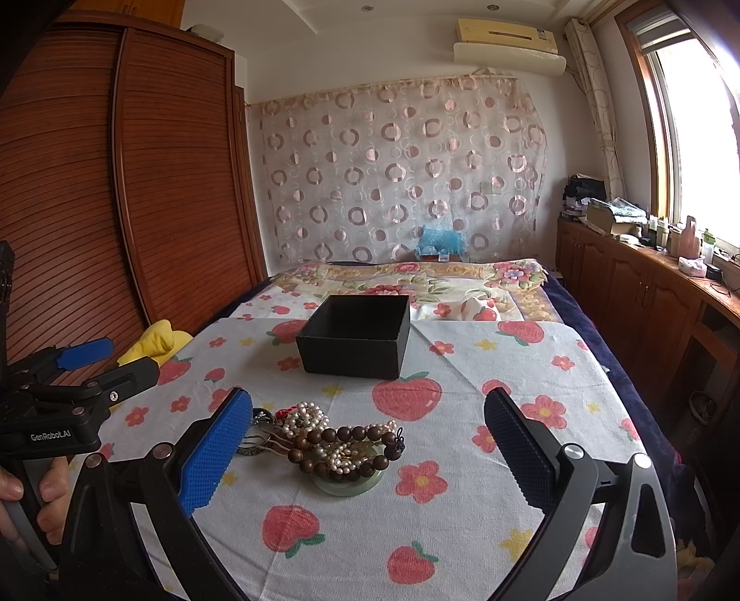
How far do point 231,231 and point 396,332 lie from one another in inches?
45.91

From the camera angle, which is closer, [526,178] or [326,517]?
[326,517]

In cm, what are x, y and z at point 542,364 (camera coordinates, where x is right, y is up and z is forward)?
(22.8, -7.0, 32.0)

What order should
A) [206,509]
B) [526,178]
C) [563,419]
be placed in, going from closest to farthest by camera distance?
[206,509], [563,419], [526,178]

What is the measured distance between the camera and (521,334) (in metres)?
0.391

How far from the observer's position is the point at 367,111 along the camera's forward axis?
1.749 metres

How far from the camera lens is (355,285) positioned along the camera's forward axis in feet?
4.619

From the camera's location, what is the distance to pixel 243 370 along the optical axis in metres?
0.381

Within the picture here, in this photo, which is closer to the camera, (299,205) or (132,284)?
(132,284)

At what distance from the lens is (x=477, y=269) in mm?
1382

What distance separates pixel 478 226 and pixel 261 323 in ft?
6.307

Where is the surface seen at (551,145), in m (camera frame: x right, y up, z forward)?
(1.390, 1.262, 1.554)

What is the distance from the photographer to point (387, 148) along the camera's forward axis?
1864mm

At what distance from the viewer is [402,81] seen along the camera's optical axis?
5.232 feet

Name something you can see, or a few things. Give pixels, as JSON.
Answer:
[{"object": "brown wooden bead bracelet", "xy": [351, 446]}, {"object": "pale green bangle", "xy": [346, 483]}, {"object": "open black box", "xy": [356, 335]}]

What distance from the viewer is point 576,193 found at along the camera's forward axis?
1.506 m

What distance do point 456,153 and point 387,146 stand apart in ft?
1.678

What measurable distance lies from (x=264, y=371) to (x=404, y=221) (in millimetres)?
1940
